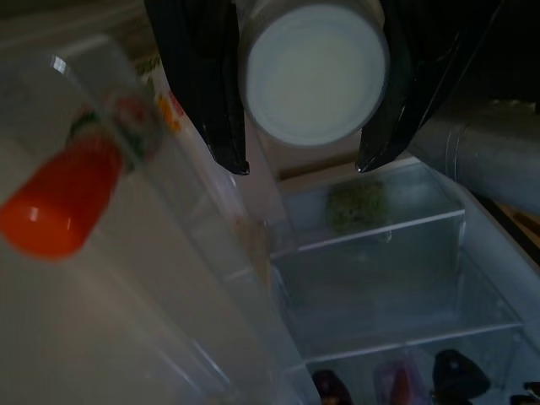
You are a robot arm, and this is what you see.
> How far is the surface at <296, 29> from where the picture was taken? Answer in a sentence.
The camera is separated from the surface at <296, 29> by 68mm.
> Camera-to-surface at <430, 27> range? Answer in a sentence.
Along the camera's viewing axis, the surface at <430, 27> is 66mm out.
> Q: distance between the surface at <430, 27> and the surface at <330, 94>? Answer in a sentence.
Measured point to point, the surface at <430, 27> and the surface at <330, 94> are 23mm apart.
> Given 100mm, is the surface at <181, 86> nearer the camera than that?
Yes
